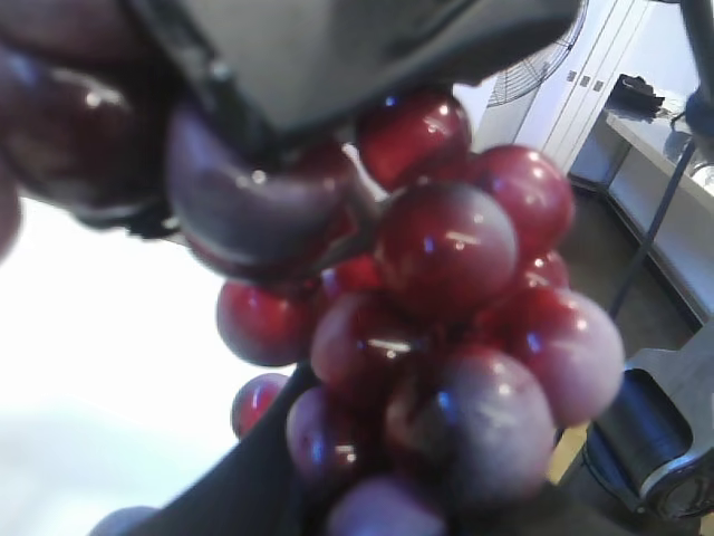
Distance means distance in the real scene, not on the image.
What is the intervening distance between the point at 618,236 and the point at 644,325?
986 mm

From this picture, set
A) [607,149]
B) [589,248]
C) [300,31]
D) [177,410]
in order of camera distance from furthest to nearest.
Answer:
[607,149], [589,248], [177,410], [300,31]

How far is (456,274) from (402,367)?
0.02 m

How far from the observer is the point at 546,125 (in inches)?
92.75

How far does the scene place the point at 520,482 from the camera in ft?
0.21

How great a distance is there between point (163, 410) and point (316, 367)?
43.8 cm

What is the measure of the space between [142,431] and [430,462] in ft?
1.46

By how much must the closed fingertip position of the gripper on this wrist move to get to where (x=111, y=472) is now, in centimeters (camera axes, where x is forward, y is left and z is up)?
(29.6, 18.7, -13.6)

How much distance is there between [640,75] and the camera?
8.597 feet

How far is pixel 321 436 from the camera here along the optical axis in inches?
3.16

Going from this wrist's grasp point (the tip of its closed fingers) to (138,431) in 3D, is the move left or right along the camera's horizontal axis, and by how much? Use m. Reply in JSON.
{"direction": "left", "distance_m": 0.181}

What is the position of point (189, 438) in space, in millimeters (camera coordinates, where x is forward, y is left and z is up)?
(461, 141, -158)

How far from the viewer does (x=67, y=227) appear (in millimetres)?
663

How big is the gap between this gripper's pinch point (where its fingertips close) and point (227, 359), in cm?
45.7

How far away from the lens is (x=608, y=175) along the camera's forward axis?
3.41 meters

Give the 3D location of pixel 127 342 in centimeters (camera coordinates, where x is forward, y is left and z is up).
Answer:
(53.2, 22.1, -8.9)

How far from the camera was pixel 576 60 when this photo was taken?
87.66 inches

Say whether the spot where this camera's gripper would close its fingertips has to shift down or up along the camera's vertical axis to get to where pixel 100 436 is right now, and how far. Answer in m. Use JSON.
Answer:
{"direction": "down", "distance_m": 0.116}

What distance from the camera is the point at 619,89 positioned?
2436 millimetres

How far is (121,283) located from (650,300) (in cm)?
236.5

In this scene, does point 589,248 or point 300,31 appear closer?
point 300,31

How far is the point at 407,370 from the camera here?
0.08 metres

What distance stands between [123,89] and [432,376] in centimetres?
5.2

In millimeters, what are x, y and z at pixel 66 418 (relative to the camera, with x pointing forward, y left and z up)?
(445, 234, -135)

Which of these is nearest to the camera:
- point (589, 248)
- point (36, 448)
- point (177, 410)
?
point (36, 448)

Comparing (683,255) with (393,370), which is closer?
(393,370)

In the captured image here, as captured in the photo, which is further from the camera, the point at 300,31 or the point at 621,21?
the point at 621,21
